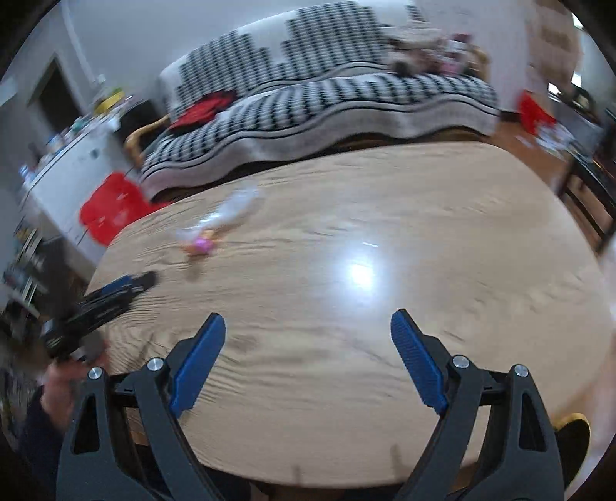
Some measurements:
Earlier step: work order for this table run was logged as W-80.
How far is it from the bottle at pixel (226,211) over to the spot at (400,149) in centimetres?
37.3 cm.
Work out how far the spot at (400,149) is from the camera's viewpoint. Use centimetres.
42.5 cm.
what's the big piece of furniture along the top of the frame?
a sofa
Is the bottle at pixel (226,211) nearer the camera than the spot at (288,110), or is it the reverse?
The bottle at pixel (226,211).
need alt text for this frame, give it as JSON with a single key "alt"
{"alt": "Wrist camera view of a gripper with blue pads over a light wood-look table, with a covered sofa behind it"}
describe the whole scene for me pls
A gripper camera looks over a light wood-look table in a living room, with a clear plastic-looking item lying on it and a second gripper held by a hand at the left. Behind the table is a sofa covered with a black and white patterned throw. There's clutter on a white cabinet to the left and a dark chair on the right.
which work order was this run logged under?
W-80
